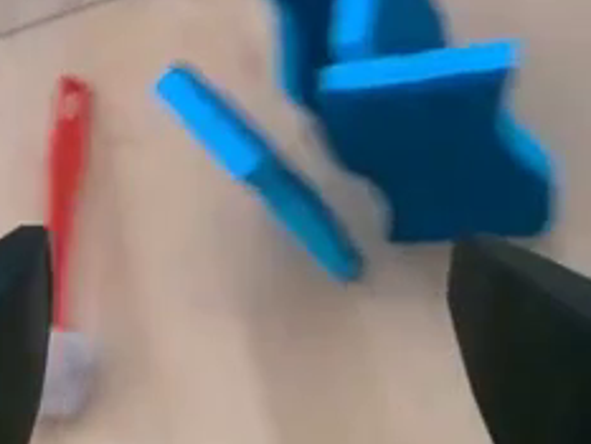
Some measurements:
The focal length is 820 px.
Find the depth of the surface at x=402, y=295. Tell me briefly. 0.355 metres, roughly.
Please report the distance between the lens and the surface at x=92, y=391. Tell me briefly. I'd estimate 0.377 metres.
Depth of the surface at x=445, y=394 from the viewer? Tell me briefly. About 0.332 metres from the camera.
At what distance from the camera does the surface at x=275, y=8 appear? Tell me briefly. 0.344 metres.
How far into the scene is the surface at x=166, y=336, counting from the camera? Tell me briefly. Estimated at 0.379 metres.
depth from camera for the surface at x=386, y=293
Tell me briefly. It's roughly 0.357 metres from the lens.
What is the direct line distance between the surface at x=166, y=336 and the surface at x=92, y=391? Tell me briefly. I get 0.042 metres.
